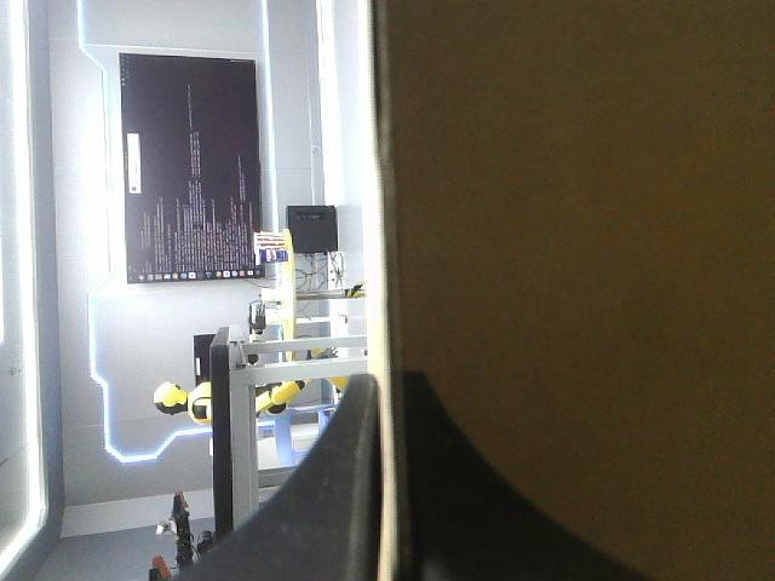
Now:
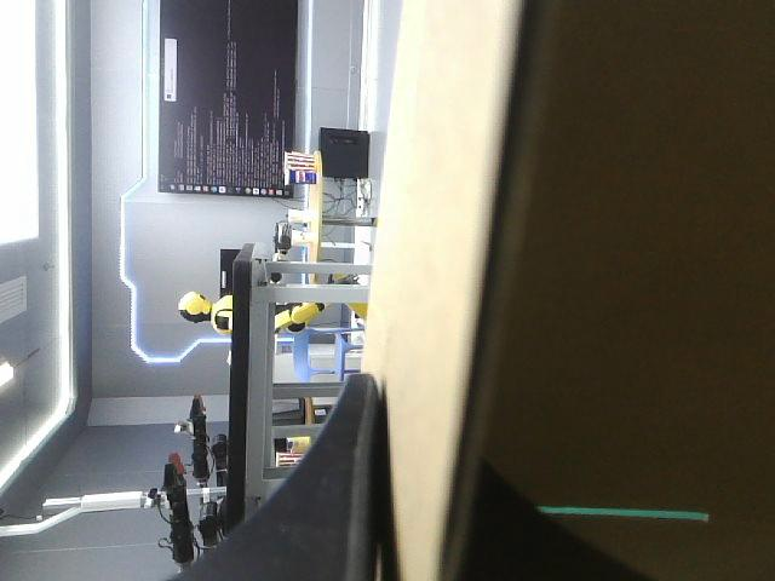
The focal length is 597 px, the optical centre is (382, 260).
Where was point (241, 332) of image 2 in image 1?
[221, 419]
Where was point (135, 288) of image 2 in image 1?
[106, 385]
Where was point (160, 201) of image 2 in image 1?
[129, 293]
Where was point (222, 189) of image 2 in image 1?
[192, 275]
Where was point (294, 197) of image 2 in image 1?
[266, 276]
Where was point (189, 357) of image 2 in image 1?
[167, 453]
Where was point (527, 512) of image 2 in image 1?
on the gripper
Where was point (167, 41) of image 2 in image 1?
[130, 136]
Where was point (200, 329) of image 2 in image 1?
[177, 421]
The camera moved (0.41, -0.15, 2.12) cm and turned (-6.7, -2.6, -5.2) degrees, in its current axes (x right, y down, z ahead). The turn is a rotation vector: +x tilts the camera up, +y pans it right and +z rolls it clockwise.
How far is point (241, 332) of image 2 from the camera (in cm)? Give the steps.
Same point in image 1: (221, 419)
Lens distortion: small
Corrected for the turn = (221, 419) rotated by (6.7, 2.6, 5.2) degrees = (243, 332)
Parallax in x = 243 - 241 = 2 px, too small to triangulate
Depth: about 179.1 cm
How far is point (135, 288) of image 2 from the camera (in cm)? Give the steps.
Same point in image 1: (106, 385)
Lens distortion: small
Corrected for the turn = (106, 385) rotated by (6.7, 2.6, 5.2) degrees = (135, 289)
Parallax in y = 289 - 288 = 1 px, too small to triangulate
Depth: about 502.4 cm
